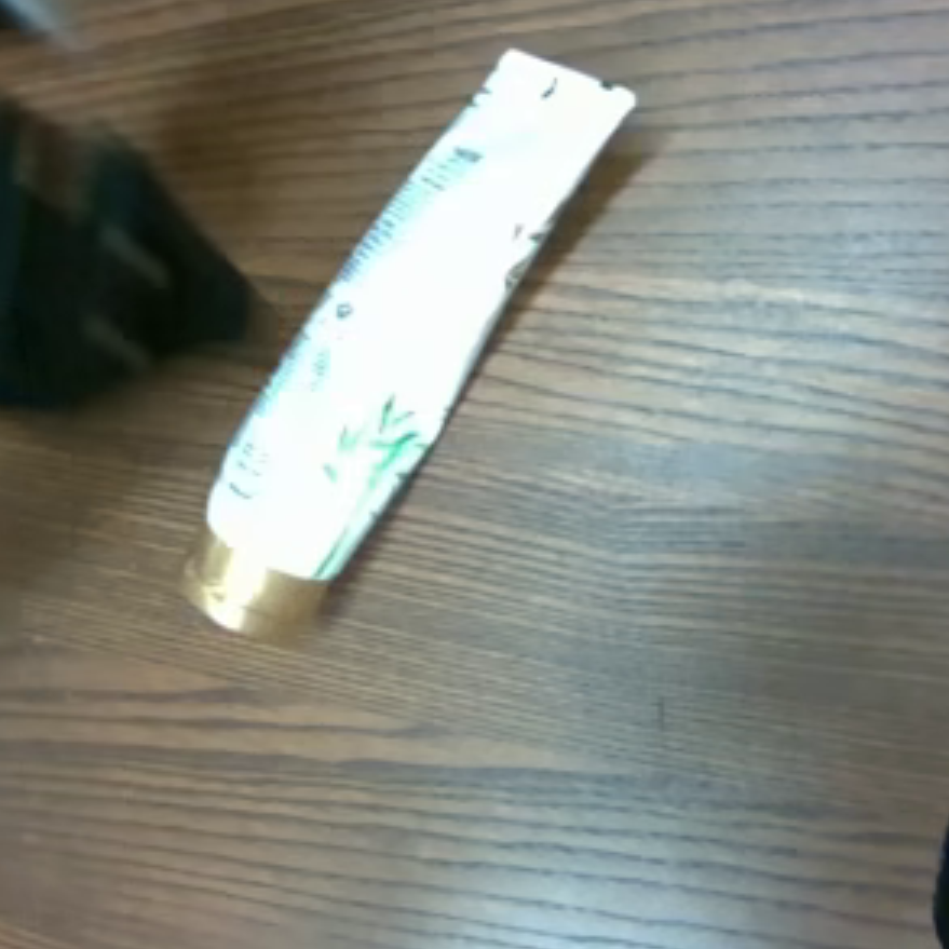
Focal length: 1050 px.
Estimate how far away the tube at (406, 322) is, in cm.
34.4
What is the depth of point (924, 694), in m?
0.32
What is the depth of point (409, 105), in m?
0.37
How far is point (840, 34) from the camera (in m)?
0.33
